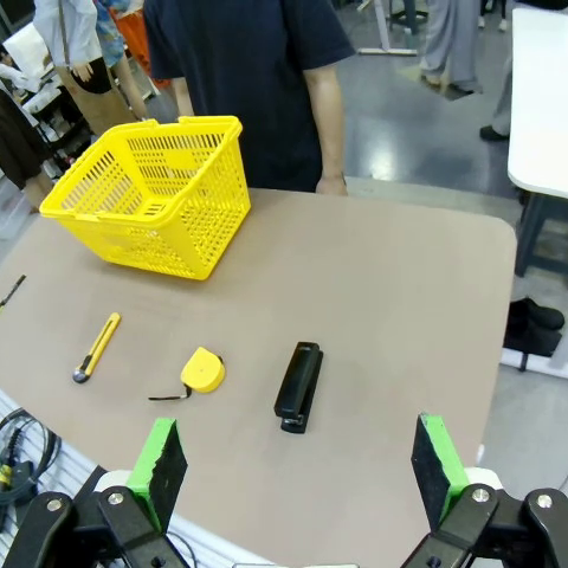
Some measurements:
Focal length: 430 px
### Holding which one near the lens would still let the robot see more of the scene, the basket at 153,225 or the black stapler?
the black stapler

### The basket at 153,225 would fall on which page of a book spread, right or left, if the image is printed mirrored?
right

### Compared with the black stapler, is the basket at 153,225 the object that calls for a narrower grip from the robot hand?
no

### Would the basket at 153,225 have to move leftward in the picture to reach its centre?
no

